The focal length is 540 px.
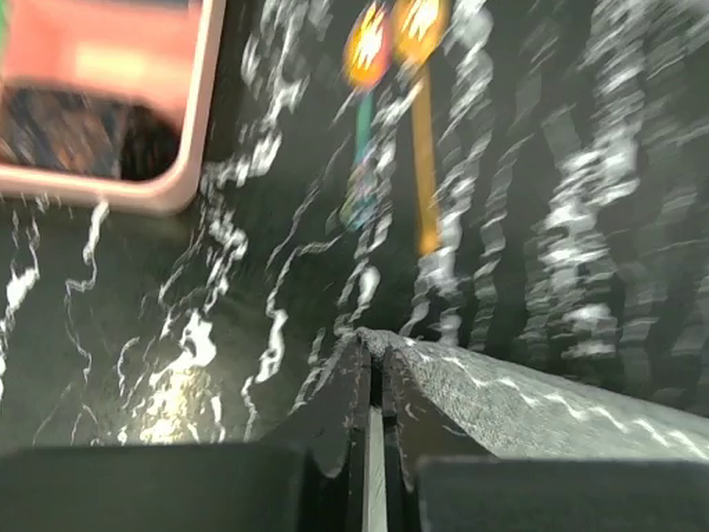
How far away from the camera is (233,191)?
40.6 cm

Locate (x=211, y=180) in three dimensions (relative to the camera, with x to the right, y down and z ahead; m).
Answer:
(-0.105, -0.062, 0.406)

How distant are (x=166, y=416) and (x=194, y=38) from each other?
25.9 centimetres

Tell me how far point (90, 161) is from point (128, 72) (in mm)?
122

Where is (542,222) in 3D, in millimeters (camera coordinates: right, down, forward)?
(151, -35, 426)

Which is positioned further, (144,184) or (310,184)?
(310,184)

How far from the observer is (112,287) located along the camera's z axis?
15.28 inches

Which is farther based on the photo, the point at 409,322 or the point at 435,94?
the point at 435,94

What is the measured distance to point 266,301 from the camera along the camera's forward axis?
39.7 cm

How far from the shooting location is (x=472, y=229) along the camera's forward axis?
1.377 ft

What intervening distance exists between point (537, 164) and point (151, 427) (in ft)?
1.159

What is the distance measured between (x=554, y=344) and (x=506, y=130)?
0.175m

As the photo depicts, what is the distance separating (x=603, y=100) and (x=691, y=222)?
12.8 centimetres

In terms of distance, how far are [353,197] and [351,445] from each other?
0.343 meters

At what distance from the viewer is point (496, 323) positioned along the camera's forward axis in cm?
41.0

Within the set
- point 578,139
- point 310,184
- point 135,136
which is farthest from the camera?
point 578,139

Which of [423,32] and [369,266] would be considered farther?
[423,32]

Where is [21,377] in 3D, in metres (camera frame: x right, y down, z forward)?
(-0.225, 0.076, 0.374)

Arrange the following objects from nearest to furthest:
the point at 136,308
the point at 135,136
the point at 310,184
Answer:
1. the point at 135,136
2. the point at 136,308
3. the point at 310,184

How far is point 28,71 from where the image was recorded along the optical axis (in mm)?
354

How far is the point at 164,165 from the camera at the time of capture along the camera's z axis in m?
0.362

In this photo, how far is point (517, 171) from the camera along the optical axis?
431 mm

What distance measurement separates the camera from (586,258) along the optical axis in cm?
42.6
